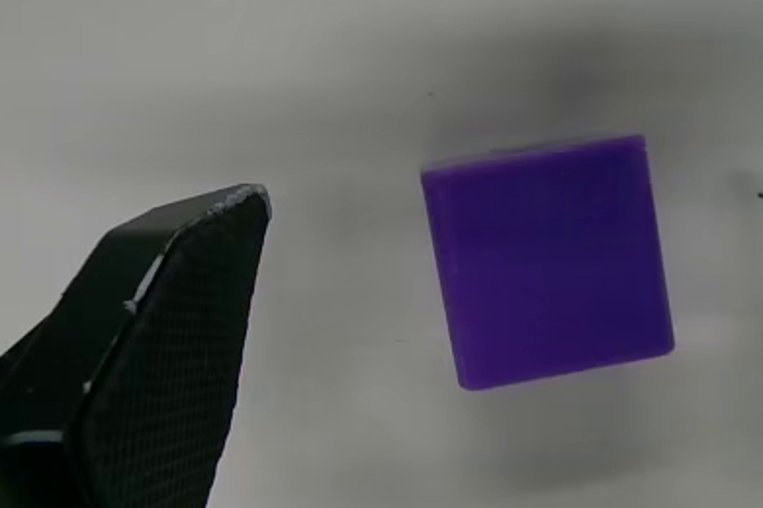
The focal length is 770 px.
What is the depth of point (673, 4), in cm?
12.4
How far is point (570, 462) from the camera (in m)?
0.120
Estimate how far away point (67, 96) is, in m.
0.121
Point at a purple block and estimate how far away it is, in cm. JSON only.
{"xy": [550, 260], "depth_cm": 9.9}
